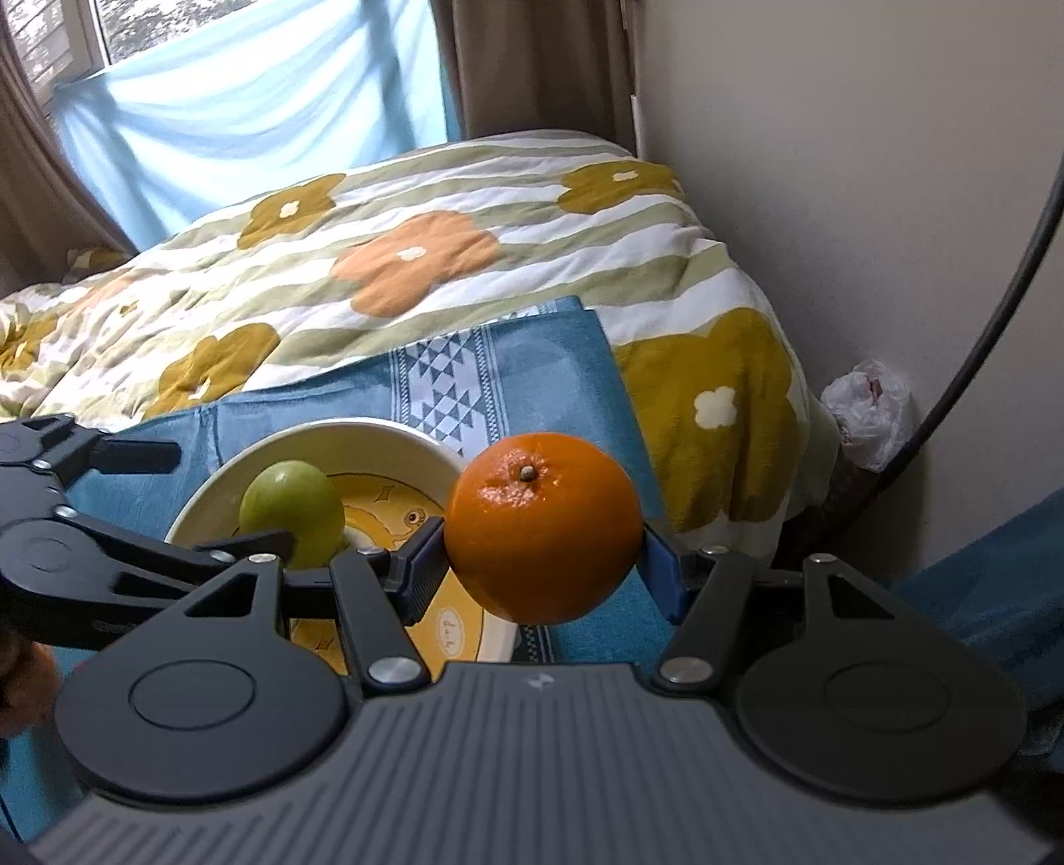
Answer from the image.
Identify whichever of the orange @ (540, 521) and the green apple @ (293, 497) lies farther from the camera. The green apple.
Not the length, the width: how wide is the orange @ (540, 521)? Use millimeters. Roughly 50 millimeters.
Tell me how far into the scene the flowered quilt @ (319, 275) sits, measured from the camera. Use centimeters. Estimated at 76.9 centimeters.
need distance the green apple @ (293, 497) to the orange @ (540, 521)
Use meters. Close to 0.147 meters.
